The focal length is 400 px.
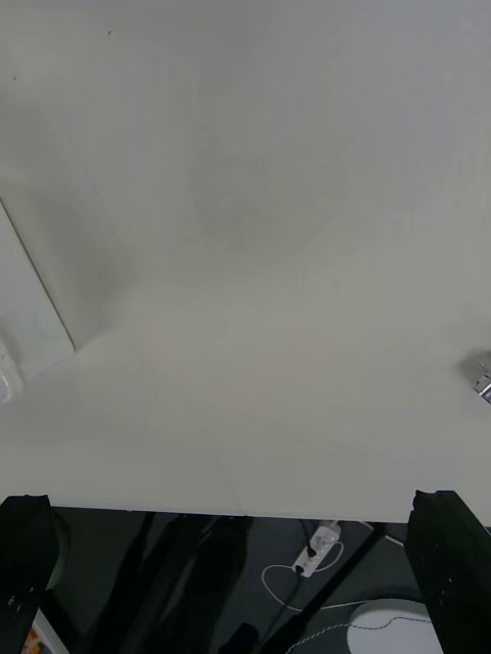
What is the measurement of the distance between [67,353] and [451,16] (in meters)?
0.47

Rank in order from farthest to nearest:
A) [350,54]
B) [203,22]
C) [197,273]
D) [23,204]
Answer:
[23,204]
[197,273]
[203,22]
[350,54]

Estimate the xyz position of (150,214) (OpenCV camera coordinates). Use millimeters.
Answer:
(-85, -104, 374)

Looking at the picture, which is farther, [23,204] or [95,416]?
[95,416]

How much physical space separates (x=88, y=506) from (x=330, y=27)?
0.63 metres

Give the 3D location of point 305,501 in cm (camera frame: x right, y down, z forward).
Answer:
(6.7, 18.6, 42.2)

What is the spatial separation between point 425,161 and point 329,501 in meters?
0.33

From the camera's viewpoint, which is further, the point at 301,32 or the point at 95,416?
the point at 95,416

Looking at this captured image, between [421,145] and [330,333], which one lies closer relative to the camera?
[421,145]

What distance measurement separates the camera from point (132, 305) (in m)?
0.42

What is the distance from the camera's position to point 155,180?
1.181 ft

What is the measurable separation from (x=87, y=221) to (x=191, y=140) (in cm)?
14.3

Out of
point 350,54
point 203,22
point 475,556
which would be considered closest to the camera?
point 475,556

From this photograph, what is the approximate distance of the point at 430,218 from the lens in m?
0.28

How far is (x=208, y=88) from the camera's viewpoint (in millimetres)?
314

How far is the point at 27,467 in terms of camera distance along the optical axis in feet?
2.02

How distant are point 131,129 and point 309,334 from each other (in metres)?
0.24

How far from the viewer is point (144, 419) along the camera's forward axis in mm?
474

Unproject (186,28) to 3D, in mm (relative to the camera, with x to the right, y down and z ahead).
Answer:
(-42, -229, 305)

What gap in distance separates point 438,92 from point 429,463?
291 mm

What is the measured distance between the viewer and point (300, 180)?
31.1 cm

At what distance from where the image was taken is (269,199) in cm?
32.6

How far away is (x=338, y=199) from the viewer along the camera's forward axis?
12.01 inches
